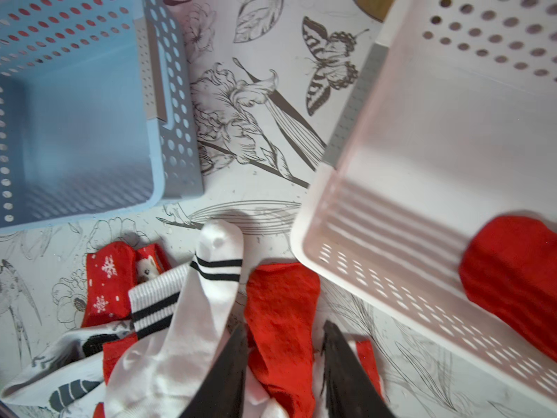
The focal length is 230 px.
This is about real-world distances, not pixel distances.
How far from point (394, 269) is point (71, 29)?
424 millimetres

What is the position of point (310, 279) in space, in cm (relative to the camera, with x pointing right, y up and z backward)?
(3.0, -6.2, -22.3)

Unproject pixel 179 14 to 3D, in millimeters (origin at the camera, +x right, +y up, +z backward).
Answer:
(-117, 214, -277)

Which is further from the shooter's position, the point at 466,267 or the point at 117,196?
the point at 117,196

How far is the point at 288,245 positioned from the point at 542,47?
0.801 feet

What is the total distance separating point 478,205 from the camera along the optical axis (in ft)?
0.675

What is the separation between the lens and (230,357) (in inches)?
3.02

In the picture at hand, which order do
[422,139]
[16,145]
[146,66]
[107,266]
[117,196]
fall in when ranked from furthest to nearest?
[16,145] → [117,196] → [107,266] → [422,139] → [146,66]

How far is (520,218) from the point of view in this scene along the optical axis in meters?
0.194

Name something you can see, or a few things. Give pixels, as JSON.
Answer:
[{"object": "white basket", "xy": [318, 231]}]

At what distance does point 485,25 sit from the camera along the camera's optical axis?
6.44 inches

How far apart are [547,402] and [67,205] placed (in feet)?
1.585

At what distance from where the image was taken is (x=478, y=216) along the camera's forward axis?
0.206m

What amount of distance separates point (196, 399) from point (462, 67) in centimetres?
28.3

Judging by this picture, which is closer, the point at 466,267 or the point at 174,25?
the point at 466,267

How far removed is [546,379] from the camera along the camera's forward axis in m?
0.155

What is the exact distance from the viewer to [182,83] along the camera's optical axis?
0.254 meters

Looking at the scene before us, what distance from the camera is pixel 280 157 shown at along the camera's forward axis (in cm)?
25.0
